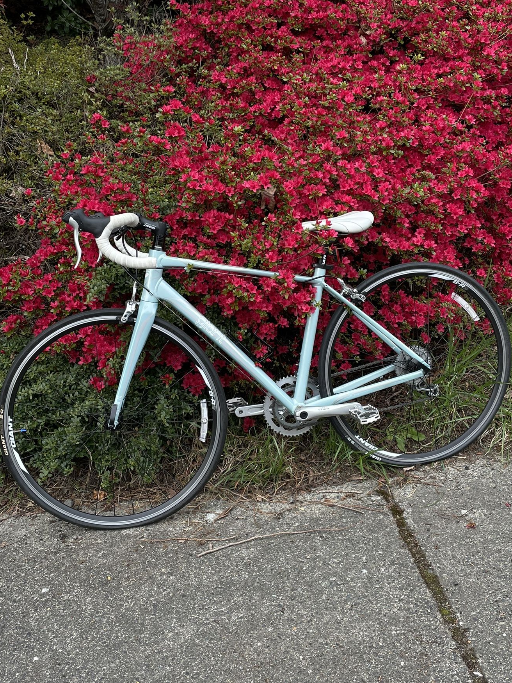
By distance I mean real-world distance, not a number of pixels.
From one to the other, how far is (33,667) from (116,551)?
0.56 m

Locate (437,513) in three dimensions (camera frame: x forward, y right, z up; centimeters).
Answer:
(264, 78, -73)

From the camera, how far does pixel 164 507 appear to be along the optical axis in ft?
8.76

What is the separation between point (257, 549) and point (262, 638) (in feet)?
1.45

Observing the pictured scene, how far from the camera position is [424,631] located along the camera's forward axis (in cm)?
207

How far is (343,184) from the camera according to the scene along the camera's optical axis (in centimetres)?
280

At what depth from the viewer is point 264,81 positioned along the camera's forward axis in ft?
11.7

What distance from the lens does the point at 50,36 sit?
17.9 ft

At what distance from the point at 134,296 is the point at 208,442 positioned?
0.86 meters

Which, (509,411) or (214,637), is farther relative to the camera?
(509,411)

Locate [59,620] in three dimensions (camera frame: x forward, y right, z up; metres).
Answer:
(2.19, -0.70, -0.99)

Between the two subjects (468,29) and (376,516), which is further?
(468,29)

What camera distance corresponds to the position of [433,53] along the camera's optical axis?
3.52m

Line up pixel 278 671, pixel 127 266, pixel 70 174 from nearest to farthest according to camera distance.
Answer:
pixel 278 671
pixel 127 266
pixel 70 174

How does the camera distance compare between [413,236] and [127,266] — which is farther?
[413,236]

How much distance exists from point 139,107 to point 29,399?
1.88 m

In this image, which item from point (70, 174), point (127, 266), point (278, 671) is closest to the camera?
point (278, 671)

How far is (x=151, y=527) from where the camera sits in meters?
2.65

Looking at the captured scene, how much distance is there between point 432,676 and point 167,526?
1.21 m

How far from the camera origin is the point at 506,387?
3012 millimetres

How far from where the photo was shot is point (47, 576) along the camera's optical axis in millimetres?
2386

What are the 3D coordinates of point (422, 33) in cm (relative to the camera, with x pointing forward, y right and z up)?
(356, 97, 179)

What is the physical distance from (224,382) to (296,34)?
233 centimetres
